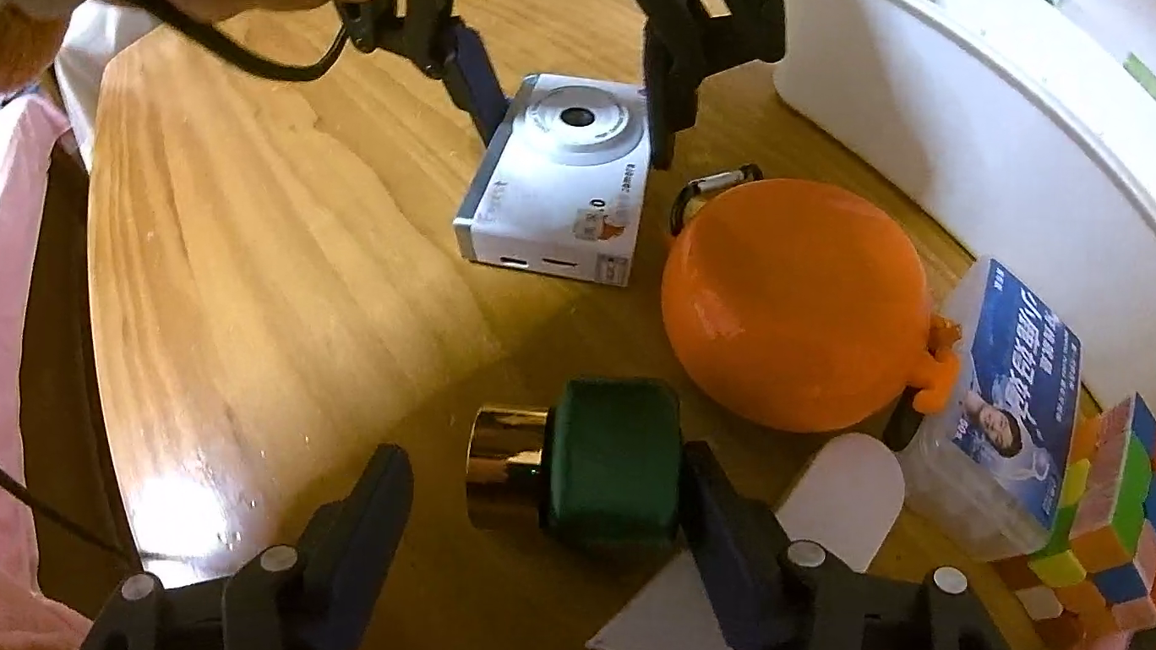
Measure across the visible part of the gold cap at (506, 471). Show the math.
Actual size: about 2.8 cm
Edges: (506, 527), (507, 407)
Size in the image = sqrt((507 - 506)^2 + (527 - 407)^2) = 120 px
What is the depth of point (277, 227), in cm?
18.6
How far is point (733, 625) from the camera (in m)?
0.071
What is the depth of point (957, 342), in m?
0.115
